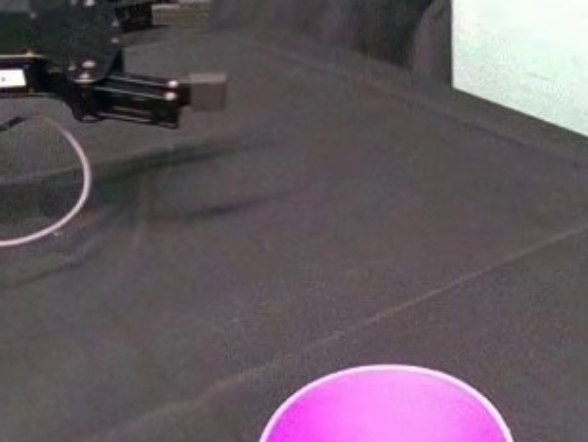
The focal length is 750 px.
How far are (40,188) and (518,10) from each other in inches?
25.89

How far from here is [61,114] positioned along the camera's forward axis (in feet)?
2.11

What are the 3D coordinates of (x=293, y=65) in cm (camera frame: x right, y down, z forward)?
(0.0, -15.1, 73.4)

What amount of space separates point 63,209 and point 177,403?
213mm

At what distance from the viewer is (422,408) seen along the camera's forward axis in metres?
0.16

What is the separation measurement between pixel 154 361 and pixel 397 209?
18.3 centimetres

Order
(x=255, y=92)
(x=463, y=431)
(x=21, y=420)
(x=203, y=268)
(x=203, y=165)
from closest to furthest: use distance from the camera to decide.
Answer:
(x=463, y=431)
(x=21, y=420)
(x=203, y=268)
(x=203, y=165)
(x=255, y=92)

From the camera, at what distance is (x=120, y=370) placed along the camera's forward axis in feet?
1.08

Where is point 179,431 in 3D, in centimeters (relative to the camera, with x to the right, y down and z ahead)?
(-4.5, 8.3, 29.3)

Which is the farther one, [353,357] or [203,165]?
[203,165]

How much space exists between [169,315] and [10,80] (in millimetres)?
143

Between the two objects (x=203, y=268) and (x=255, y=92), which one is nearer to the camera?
(x=203, y=268)

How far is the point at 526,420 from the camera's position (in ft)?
0.93

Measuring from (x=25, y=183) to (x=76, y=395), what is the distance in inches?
9.64

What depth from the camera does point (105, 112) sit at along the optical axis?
38.1 cm

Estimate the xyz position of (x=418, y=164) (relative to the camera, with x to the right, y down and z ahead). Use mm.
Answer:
(84, -38, 504)

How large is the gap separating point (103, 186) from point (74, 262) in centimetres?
10.1

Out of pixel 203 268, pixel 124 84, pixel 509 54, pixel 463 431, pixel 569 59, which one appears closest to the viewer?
pixel 463 431

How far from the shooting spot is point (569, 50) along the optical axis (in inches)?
33.96

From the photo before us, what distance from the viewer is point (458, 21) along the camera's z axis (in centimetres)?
103.4

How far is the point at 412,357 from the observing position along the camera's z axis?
0.32 m

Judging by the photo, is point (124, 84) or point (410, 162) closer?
point (124, 84)

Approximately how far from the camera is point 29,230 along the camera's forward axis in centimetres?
45.5
